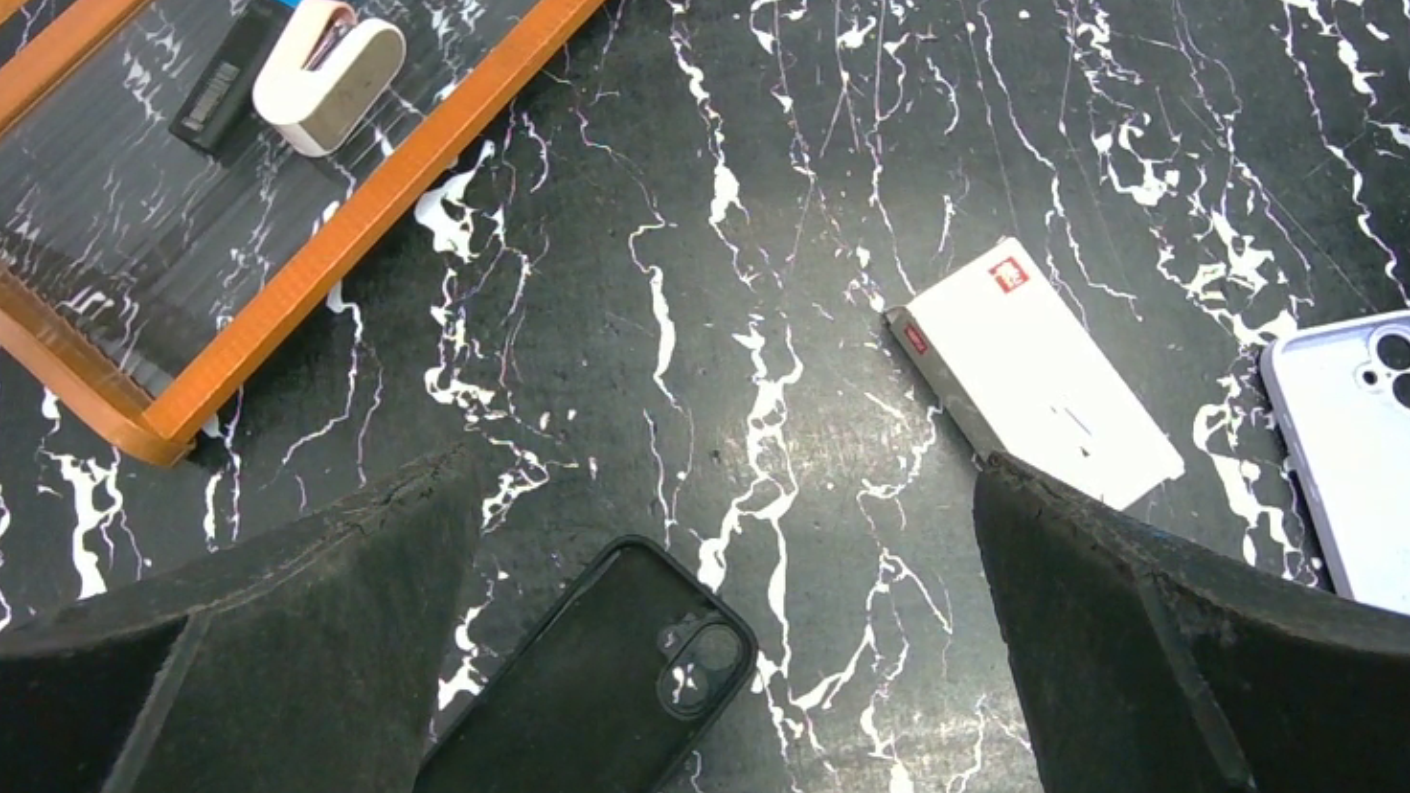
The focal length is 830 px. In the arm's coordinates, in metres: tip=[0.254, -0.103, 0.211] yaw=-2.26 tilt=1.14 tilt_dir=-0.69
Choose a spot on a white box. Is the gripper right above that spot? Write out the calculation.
White box: pixel (1037, 399)
Spot straight below the gripper: (730, 536)
Offset right in the picture ~ 0.117 m
Offset up in the picture ~ 0.050 m
Picture right, in the arm's axes = (cos(yaw), sin(yaw)) = (cos(-2.26), sin(-2.26)) = (-0.636, -0.772)
Picture up, in the arm's axes = (-sin(yaw), cos(yaw)) = (0.772, -0.636)
Move = offset right * picture right + offset up * picture up = 0.117 * (-0.636, -0.772) + 0.050 * (0.772, -0.636) = (-0.036, -0.122) m
Target = tip + move = (0.254, -0.103) + (-0.036, -0.122) = (0.218, -0.225) m
Distance to move = sqrt((-0.036)**2 + (-0.122)**2) = 0.127 m
Lined up (within 0.02 m)? 0.127 >= 0.02, so no
